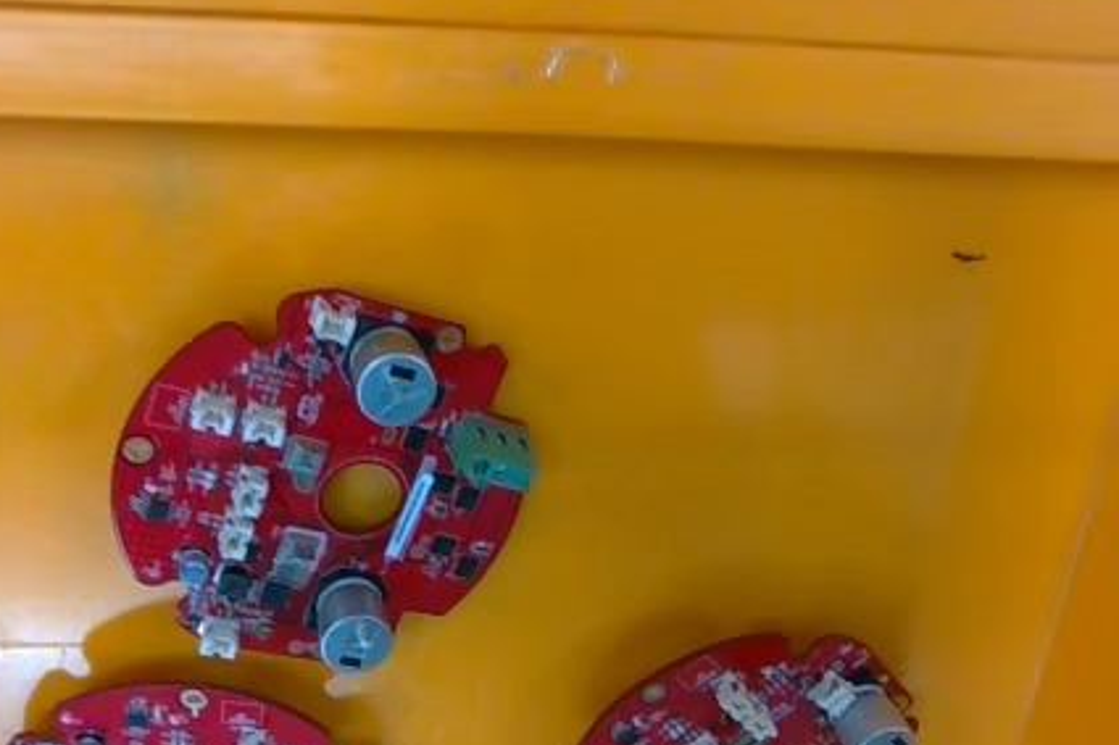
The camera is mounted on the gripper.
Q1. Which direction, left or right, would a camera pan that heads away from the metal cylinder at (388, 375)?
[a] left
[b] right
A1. [b] right

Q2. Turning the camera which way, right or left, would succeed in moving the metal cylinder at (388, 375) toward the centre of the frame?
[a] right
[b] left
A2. [b] left

